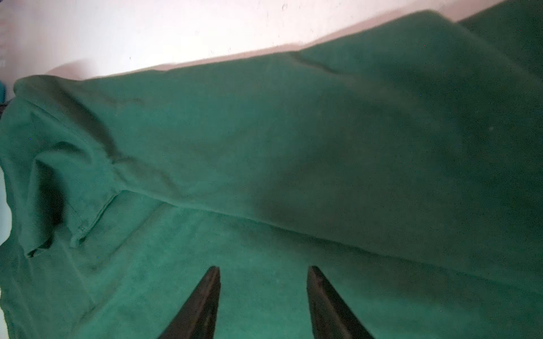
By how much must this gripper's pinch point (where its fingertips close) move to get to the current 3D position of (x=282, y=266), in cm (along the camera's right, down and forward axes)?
(1.6, 1.0, 3.2)

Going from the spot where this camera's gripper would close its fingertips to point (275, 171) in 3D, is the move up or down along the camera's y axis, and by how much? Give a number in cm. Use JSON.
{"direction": "up", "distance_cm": 4.9}

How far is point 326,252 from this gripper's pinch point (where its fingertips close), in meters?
0.048

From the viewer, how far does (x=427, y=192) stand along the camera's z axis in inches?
3.92

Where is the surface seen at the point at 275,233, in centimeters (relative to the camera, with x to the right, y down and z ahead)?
(1.0, 4.1, 13.0)

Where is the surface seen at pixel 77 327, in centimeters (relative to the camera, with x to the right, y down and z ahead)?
(-19.5, 15.9, 20.2)

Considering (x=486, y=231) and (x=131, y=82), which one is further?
(x=131, y=82)

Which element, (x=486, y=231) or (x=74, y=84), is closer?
(x=486, y=231)

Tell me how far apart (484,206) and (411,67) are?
0.235 feet

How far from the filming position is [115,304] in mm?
181

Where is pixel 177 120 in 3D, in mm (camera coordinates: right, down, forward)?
(-71, -39, 162)

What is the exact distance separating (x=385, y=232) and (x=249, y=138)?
0.330 ft

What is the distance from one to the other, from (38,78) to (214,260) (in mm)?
256

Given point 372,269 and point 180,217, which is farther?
point 180,217

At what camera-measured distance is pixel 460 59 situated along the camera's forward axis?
85 mm

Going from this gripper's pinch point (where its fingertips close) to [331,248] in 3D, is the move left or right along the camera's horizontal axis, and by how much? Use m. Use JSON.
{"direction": "right", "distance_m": 0.045}

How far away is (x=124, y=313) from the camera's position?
17.8 cm

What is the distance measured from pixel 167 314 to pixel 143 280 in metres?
0.035

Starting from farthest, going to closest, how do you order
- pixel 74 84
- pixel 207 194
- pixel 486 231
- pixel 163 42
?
1. pixel 74 84
2. pixel 163 42
3. pixel 207 194
4. pixel 486 231

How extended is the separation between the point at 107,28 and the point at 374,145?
0.928ft

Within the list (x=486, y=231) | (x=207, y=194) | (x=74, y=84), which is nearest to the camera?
(x=486, y=231)

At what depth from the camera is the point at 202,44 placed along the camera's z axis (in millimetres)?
161

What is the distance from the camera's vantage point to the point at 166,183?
0.162 m

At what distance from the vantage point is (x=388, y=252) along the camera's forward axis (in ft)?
0.351

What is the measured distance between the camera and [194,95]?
153mm

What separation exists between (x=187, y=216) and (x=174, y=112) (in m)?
0.082

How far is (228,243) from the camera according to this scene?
0.465 feet
